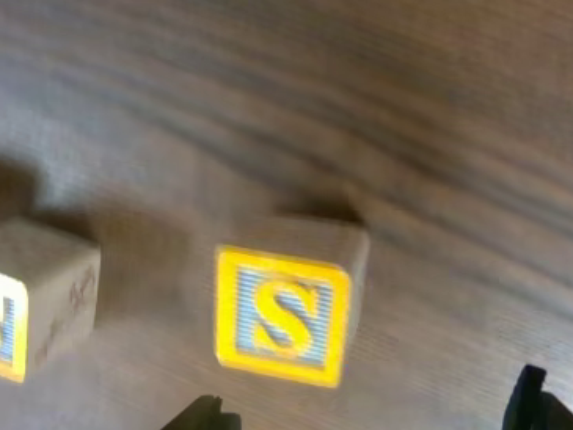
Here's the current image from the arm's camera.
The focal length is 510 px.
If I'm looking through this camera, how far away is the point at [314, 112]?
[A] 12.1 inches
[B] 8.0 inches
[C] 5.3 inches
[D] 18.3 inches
[C]
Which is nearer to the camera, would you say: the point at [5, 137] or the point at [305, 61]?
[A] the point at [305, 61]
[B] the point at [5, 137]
[A]
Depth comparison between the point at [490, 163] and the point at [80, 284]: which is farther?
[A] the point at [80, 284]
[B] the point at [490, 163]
[A]
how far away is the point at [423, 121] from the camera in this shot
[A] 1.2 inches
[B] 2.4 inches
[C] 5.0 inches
[C]
